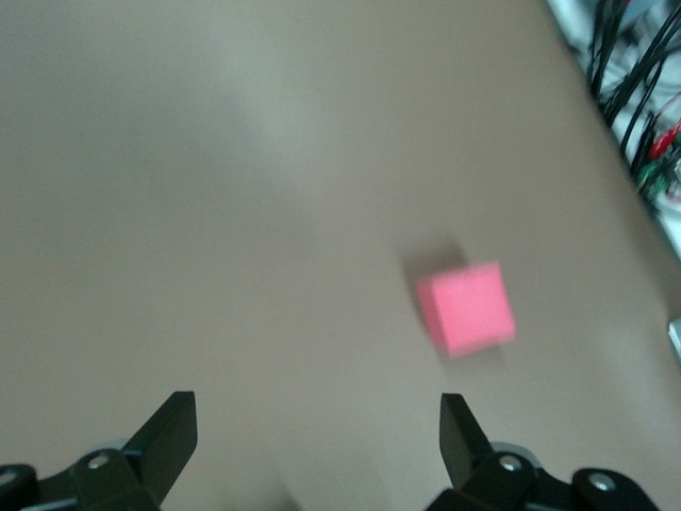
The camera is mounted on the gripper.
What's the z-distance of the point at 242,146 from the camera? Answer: 0.40m.
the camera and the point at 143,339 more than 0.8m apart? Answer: No.
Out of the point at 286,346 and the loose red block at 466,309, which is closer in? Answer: The loose red block at 466,309.
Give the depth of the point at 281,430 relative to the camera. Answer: 0.39m.
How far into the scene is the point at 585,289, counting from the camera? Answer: 0.41m.
